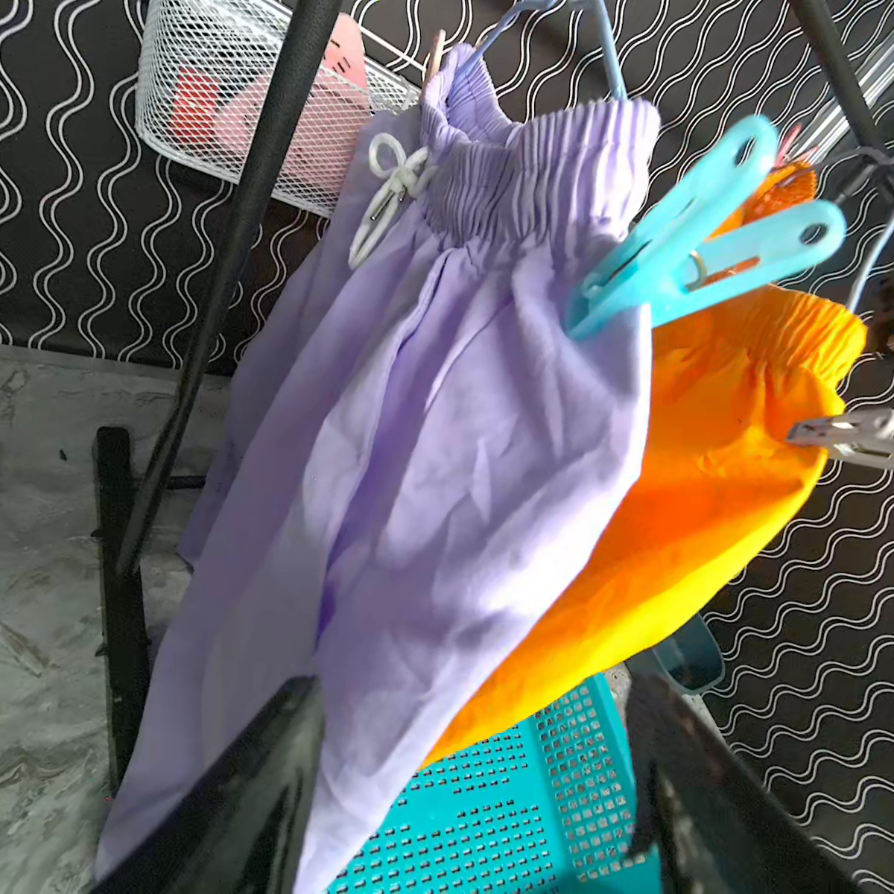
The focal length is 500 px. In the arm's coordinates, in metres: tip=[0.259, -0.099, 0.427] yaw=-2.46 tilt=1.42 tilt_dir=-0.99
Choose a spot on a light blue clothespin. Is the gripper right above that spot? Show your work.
Light blue clothespin: pixel (672, 246)
Spot straight below the gripper: below the image
Offset right in the image ≈ 0.018 m
Offset up in the image ≈ 0.097 m
Image right, in the arm's axes = (cos(yaw), sin(yaw)) = (cos(-2.46), sin(-2.46)) = (-0.777, -0.630)
Image up, in the arm's axes = (-sin(yaw), cos(yaw)) = (0.630, -0.777)
Move = offset right · image right + offset up · image up = 0.018 · (-0.777, -0.630) + 0.097 · (0.630, -0.777) = (0.047, -0.087) m
Target = tip + move = (0.259, -0.099) + (0.047, -0.087) = (0.306, -0.186) m
Distance to move = √(0.047² + (-0.087)²) = 0.099 m
Lined up (within 0.02 m)? 0.099 ≥ 0.02, so no
